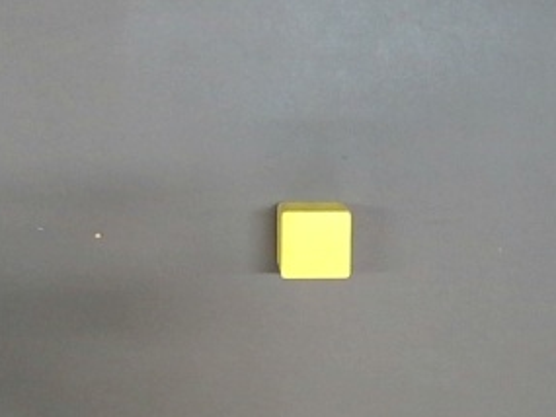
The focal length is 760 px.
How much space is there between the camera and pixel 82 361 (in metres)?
0.600

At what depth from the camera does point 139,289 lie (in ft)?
1.947

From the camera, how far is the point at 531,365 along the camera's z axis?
0.621 meters

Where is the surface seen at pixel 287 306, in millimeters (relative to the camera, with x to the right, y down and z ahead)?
(7, 78, 603)

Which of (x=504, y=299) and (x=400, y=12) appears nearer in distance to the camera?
(x=400, y=12)

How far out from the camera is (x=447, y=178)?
59.3cm

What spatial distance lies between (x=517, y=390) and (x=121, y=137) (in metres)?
0.376

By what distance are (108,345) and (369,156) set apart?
0.255 meters

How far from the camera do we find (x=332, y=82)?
576 mm

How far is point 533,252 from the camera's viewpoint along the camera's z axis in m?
0.606

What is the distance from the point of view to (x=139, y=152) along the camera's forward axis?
57.6cm

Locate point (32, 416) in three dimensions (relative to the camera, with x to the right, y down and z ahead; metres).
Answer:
(-0.199, 0.168, 0.605)

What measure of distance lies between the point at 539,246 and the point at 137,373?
0.334 m

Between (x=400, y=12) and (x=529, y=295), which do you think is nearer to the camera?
(x=400, y=12)

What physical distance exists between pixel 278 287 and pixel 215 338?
2.54 inches

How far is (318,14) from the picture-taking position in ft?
1.862

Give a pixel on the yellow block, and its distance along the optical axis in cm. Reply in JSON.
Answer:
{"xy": [315, 242], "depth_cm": 54.3}
